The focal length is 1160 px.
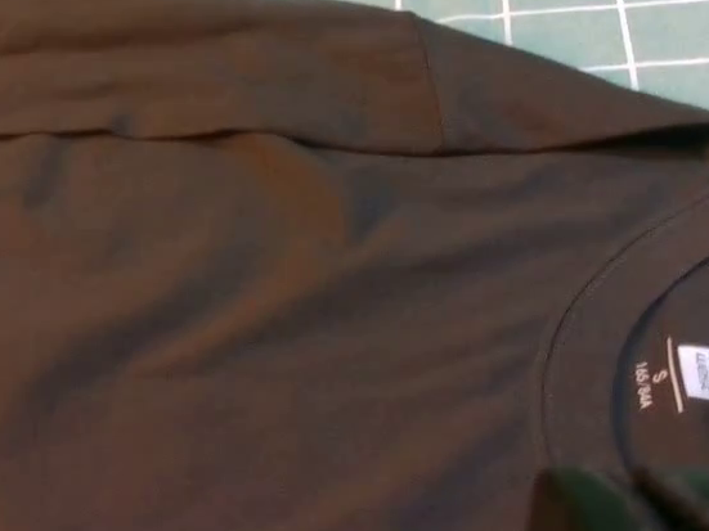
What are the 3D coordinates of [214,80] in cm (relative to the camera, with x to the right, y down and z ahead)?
(-6.3, -8.4, 52.4)

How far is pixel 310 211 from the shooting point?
1.555 feet

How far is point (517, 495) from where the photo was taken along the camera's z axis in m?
0.393

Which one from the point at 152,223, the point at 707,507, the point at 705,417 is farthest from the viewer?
the point at 152,223

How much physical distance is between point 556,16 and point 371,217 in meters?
0.144

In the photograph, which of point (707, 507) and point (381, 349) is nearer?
point (707, 507)

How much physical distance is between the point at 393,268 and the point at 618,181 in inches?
3.69

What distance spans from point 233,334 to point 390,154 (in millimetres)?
107

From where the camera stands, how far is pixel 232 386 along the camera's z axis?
1.405ft

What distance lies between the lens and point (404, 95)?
505 mm

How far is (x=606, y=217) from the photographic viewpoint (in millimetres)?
459

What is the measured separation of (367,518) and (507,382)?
7.0 centimetres

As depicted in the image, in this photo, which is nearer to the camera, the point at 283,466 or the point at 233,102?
the point at 283,466

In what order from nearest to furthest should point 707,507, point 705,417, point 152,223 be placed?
point 707,507 < point 705,417 < point 152,223

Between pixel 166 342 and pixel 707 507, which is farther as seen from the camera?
pixel 166 342

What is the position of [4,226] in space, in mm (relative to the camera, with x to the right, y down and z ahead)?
(-149, -17, 486)

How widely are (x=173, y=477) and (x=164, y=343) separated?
0.188ft

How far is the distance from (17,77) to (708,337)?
328mm

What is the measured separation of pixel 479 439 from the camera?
0.406 meters

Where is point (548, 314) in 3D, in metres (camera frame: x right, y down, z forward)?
(0.069, 0.018, 0.434)

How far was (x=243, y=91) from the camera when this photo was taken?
1.695 ft

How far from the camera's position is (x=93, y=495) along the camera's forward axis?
0.405 m

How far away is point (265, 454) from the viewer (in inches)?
16.12
